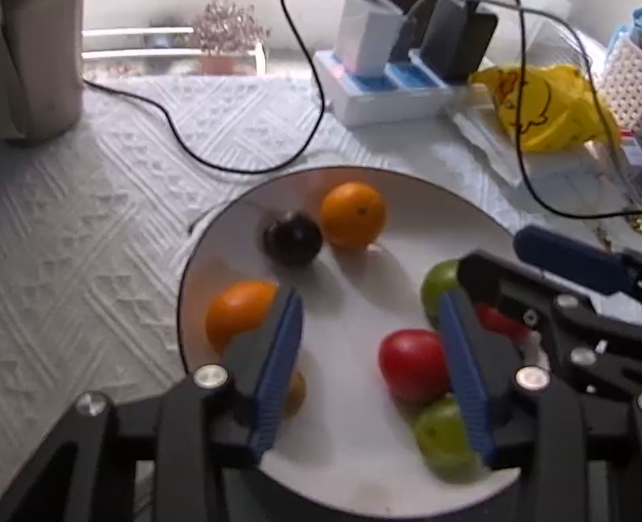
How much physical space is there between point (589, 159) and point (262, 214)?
0.28m

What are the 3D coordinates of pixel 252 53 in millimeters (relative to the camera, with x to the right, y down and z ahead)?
(-291, -813, 1490)

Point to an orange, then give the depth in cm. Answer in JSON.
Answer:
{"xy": [354, 215], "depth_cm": 19.4}

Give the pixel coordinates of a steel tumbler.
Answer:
(30, 4)

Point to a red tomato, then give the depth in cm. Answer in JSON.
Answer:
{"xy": [412, 363], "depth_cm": 15.4}

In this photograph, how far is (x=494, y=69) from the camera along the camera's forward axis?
0.888 ft

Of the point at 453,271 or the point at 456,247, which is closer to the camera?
the point at 453,271

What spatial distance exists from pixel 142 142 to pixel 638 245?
1.256ft

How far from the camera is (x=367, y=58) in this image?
27.3 cm

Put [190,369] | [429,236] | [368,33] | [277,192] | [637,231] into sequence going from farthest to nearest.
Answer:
[637,231]
[368,33]
[429,236]
[277,192]
[190,369]

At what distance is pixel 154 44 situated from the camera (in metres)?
1.41

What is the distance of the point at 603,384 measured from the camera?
80 mm

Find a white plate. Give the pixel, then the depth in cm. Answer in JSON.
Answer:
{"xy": [404, 193], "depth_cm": 22.3}

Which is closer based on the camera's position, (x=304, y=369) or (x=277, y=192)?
(x=304, y=369)

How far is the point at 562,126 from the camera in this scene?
0.828 ft

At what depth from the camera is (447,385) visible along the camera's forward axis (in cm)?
15.3

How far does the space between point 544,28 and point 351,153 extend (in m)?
2.07

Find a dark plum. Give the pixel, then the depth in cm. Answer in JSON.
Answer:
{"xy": [291, 238], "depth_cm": 18.9}

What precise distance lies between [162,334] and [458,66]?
0.29 metres

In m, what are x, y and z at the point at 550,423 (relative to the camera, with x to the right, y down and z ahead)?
(0.042, 0.033, 0.065)

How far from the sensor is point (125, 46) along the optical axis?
1393 millimetres

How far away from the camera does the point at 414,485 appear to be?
0.14m
